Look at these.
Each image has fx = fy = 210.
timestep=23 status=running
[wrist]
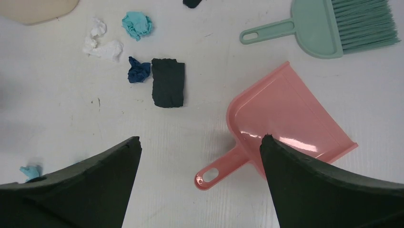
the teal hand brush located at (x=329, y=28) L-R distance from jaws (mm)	right: 181
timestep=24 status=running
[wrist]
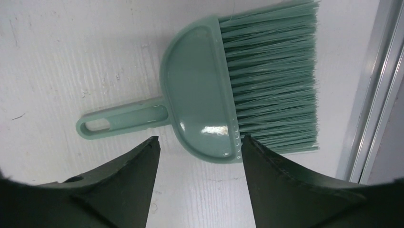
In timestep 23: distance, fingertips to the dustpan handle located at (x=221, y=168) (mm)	141
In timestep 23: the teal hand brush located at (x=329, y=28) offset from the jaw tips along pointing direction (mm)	198
